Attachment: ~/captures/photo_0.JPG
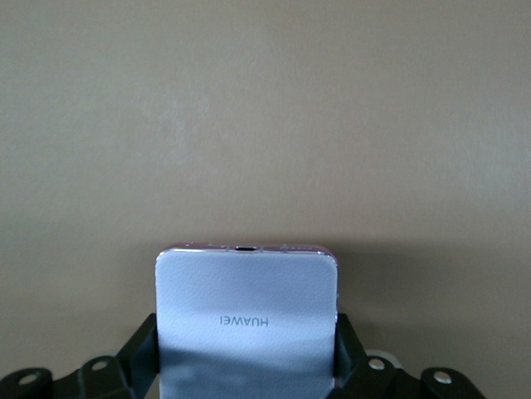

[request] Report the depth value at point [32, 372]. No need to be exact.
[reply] Maybe 102 millimetres.
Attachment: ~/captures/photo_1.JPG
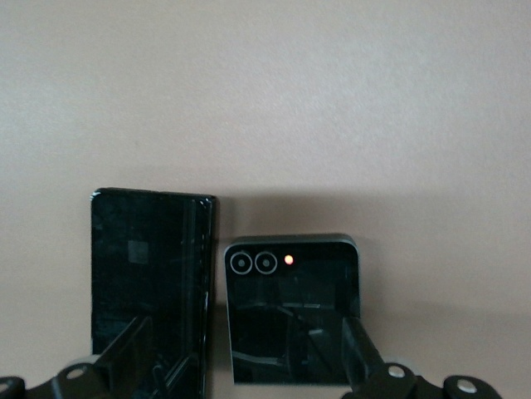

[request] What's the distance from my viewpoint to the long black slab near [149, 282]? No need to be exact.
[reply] The long black slab near [149, 282] sits about 181 millimetres away.
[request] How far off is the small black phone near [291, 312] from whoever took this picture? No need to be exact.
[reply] I'd say 168 millimetres.
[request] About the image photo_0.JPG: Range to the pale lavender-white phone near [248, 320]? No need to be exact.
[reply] Maybe 130 millimetres.
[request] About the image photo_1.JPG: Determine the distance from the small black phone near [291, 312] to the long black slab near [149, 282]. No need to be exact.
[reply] 81 millimetres
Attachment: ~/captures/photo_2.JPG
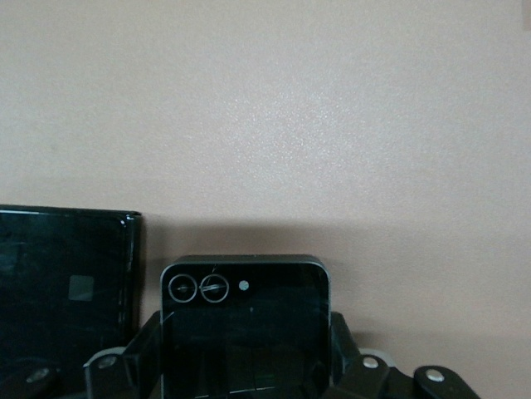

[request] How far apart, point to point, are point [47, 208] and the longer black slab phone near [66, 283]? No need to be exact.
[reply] Looks like 33 millimetres.
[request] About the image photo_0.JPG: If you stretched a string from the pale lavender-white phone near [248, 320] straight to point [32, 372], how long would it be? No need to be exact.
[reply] 73 millimetres
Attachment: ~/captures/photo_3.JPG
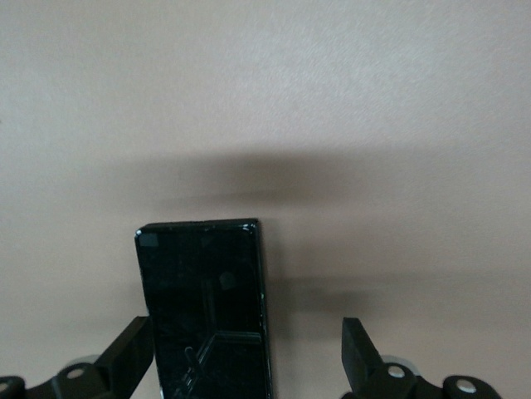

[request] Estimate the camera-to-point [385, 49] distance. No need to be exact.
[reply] Roughly 153 millimetres.
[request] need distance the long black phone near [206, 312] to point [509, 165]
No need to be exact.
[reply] Straight line: 178 millimetres.
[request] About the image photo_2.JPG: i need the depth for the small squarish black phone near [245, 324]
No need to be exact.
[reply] Somewhere near 131 millimetres.
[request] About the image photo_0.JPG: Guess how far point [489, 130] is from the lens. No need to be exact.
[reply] About 170 millimetres.
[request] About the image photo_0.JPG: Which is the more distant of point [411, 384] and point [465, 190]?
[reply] Point [465, 190], it's more distant.
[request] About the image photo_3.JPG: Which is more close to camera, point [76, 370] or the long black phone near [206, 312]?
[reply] Point [76, 370] is nearer.
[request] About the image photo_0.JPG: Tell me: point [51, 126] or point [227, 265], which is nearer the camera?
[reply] Point [227, 265], by the look of it.
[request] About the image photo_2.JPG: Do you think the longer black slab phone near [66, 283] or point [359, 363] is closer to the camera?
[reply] Point [359, 363] is in front.
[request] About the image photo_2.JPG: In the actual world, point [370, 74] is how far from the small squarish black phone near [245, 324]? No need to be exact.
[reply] About 122 millimetres, straight-line.
